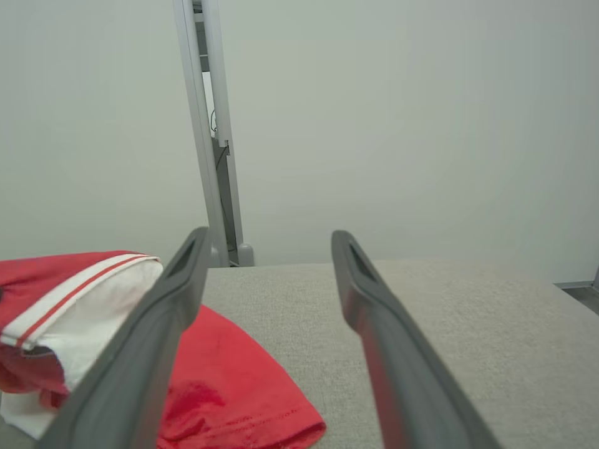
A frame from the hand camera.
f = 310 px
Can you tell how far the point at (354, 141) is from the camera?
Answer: Roughly 0.709 metres
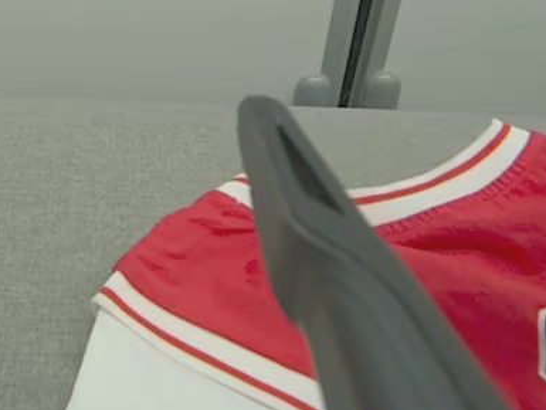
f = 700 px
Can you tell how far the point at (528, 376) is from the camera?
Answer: Roughly 0.254 metres
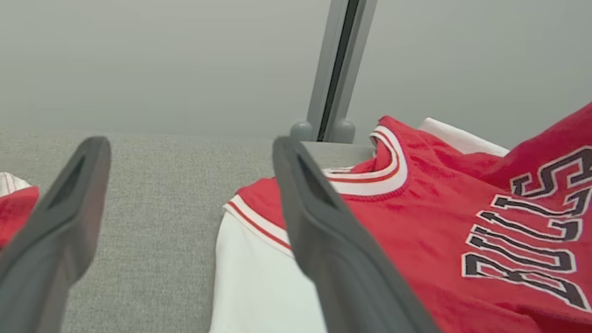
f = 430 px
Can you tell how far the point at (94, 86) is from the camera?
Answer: Roughly 0.703 metres
